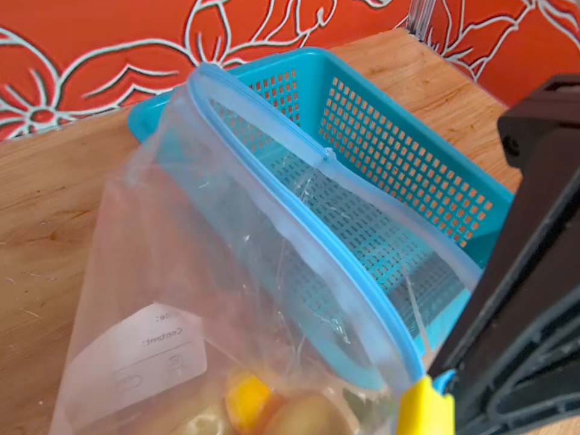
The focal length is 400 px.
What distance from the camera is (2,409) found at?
1.171 feet

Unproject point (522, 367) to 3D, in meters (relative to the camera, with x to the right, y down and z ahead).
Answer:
(0.054, 0.032, 0.085)

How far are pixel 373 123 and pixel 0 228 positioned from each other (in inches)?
16.33

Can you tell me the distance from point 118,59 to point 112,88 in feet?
0.125

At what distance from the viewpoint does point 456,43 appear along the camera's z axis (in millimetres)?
811

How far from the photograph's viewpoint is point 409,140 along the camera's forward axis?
46.0 centimetres

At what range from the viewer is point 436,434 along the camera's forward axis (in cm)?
8.0

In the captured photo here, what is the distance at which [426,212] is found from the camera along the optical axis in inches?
18.45

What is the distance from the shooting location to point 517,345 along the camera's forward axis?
82 millimetres

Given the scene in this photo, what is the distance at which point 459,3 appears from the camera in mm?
778

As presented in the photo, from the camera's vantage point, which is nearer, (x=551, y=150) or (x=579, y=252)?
(x=579, y=252)

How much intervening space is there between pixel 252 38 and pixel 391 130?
12.48 inches

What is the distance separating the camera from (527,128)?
0.119 metres

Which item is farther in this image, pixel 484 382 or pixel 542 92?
pixel 542 92

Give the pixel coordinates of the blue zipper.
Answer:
(294, 205)

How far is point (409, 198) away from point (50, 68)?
0.458 m

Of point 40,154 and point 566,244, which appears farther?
point 40,154

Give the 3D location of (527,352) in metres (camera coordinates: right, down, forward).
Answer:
(0.055, 0.029, 0.085)
